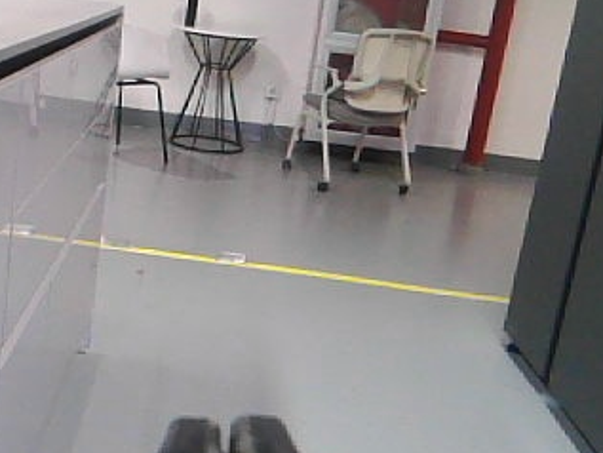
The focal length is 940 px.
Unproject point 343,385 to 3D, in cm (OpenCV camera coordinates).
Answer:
(11.5, 44.5, 269.1)

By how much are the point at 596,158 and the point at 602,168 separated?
0.189 ft

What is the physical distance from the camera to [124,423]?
2226 mm

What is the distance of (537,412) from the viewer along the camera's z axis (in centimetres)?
276.0

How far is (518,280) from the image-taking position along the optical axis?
3.168 m

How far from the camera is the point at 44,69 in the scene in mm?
1329

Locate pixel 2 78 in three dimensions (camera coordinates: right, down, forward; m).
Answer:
(-0.356, -0.177, 1.098)

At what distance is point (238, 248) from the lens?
3844mm

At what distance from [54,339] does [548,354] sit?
158.0 centimetres

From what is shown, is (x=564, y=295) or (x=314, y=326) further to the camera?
(x=314, y=326)

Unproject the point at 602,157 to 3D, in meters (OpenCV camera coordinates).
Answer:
(0.789, -0.185, 2.658)

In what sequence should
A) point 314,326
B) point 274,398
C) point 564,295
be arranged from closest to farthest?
1. point 274,398
2. point 564,295
3. point 314,326

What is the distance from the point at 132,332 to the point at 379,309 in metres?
0.977

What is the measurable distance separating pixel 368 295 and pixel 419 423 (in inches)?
39.35

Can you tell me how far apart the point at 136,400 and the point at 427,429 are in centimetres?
75.7

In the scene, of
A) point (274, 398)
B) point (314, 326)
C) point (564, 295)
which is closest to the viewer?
point (274, 398)

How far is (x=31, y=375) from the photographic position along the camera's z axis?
5.214 ft

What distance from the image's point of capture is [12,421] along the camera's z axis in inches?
57.67

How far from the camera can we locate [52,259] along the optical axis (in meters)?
1.675

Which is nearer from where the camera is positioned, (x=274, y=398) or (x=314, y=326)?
(x=274, y=398)

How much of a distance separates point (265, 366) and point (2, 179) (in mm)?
1664

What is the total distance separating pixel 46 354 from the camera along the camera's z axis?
1754 millimetres
